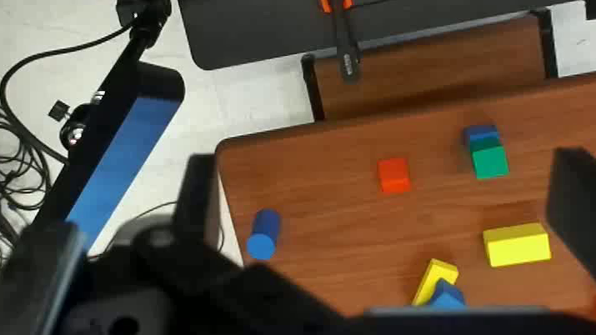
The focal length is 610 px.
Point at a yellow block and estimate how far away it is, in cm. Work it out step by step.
Position in the image: (518, 243)
Edge pixels: (486, 249), (547, 240)
Span in pixels = sqrt((547 - 486)**2 + (249 - 240)**2) = 62 px
True span ~ 6.5 cm
Distance from the camera = focal length * true span / span in pixels = 610 * 6.5 / 62 = 64.0 cm
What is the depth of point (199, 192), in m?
0.13
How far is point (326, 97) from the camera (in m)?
1.41
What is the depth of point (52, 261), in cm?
10.3
